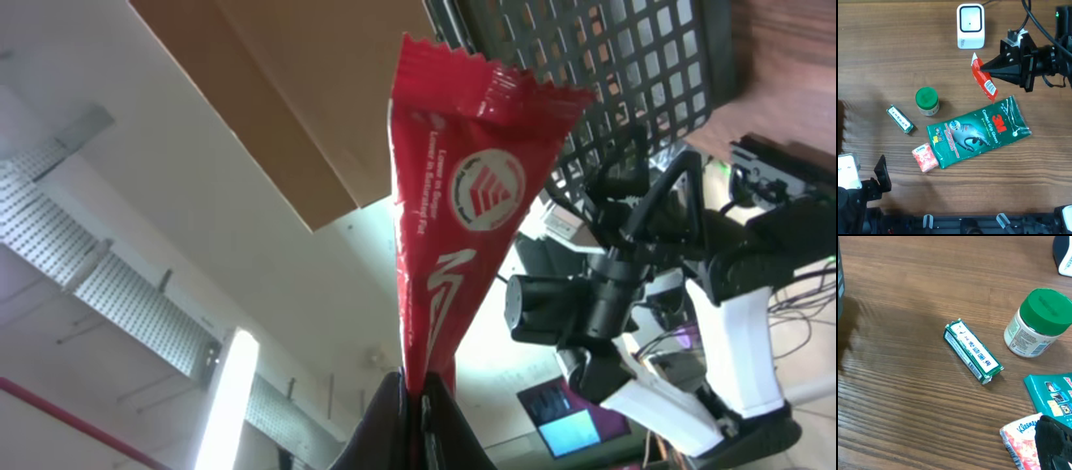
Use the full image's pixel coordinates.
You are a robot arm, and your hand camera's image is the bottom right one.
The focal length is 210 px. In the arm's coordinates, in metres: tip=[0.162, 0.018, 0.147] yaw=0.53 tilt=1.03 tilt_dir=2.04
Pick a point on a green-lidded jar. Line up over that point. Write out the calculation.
Green-lidded jar: at (1040, 322)
Where the gripper would land: (912, 464)
Gap right in the picture ~ 0.150 m
Gap up in the picture ~ 0.155 m
Picture right, in the arm's axes = (cos(yaw), sin(yaw)) = (cos(0.53), sin(0.53)) = (0.863, 0.506)
Picture up, in the arm's axes = (-sin(yaw), cos(yaw)) = (-0.506, 0.863)
Move = gap right * picture right + gap up * picture up = 0.150 * (0.863, 0.506) + 0.155 * (-0.506, 0.863) = (0.051, 0.210) m
Goal = tip + move = (0.162, 0.018) + (0.051, 0.210) = (0.213, 0.228) m
Distance to move = sqrt(0.051**2 + 0.210**2) = 0.216 m
Already lined up (within 0.02 m)? 0.216 >= 0.02, so no
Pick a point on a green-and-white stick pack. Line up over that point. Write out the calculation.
Green-and-white stick pack: at (973, 352)
Where the gripper would land: (912, 464)
Gap right in the picture ~ 0.076 m
Gap up in the picture ~ 0.135 m
Picture right, in the arm's axes = (cos(yaw), sin(yaw)) = (cos(0.53), sin(0.53)) = (0.863, 0.506)
Picture up, in the arm's axes = (-sin(yaw), cos(yaw)) = (-0.506, 0.863)
Move = gap right * picture right + gap up * picture up = 0.076 * (0.863, 0.506) + 0.135 * (-0.506, 0.863) = (-0.003, 0.155) m
Goal = tip + move = (0.162, 0.018) + (-0.003, 0.155) = (0.159, 0.173) m
Distance to move = sqrt((-0.003)**2 + 0.155**2) = 0.155 m
Already lined up (within 0.02 m)? 0.155 >= 0.02, so no
